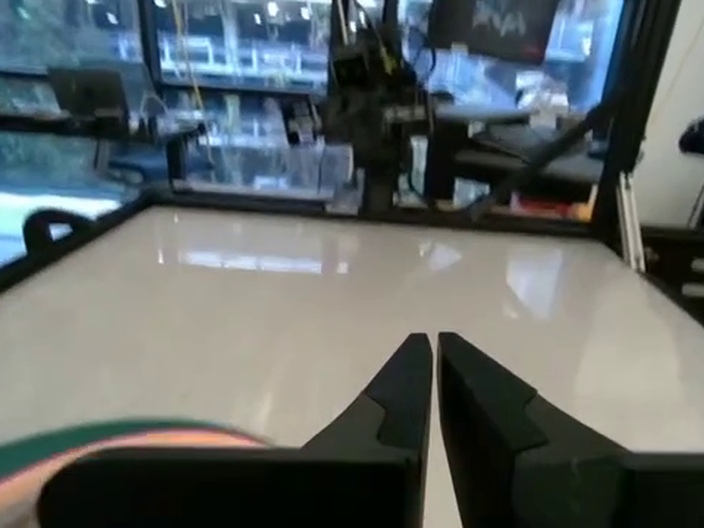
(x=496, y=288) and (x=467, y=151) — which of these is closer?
(x=496, y=288)

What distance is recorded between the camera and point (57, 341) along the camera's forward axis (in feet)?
1.364

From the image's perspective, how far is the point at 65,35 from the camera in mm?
2946

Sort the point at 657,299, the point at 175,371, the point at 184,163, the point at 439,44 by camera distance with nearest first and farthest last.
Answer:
the point at 175,371
the point at 657,299
the point at 439,44
the point at 184,163

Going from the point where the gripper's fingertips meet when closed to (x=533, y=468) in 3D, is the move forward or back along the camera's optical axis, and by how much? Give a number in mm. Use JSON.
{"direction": "back", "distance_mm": 56}

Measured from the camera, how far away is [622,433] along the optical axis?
331mm

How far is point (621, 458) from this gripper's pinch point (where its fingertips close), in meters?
0.073

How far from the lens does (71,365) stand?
1.259 feet

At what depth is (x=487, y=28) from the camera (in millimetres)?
1049

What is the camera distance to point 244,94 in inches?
120.82

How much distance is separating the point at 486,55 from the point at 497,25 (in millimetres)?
71

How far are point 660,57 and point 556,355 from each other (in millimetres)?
472

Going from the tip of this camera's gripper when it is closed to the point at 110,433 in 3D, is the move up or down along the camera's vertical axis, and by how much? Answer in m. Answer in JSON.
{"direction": "down", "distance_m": 0.068}

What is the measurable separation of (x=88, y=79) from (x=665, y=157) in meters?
2.969

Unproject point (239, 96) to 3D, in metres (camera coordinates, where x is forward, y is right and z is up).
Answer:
(3.072, -0.706, 1.065)

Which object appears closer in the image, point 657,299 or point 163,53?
point 657,299

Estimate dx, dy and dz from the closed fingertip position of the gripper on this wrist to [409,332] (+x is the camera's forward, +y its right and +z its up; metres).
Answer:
(0.346, 0.038, -0.045)

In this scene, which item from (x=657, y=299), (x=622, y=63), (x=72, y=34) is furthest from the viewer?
(x=72, y=34)

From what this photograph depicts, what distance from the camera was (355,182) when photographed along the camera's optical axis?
2.633 ft

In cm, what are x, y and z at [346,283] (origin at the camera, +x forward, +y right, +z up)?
(54.6, -0.5, -2.3)

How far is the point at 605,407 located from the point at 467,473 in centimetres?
34.3

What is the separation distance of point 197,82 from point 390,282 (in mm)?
2922

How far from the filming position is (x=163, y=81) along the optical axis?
10.098ft

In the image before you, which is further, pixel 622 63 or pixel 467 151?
pixel 467 151

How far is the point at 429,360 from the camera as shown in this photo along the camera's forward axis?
88 millimetres

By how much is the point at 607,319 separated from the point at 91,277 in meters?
0.560

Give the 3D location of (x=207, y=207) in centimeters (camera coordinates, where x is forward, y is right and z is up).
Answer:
(77.2, -22.8, 8.9)
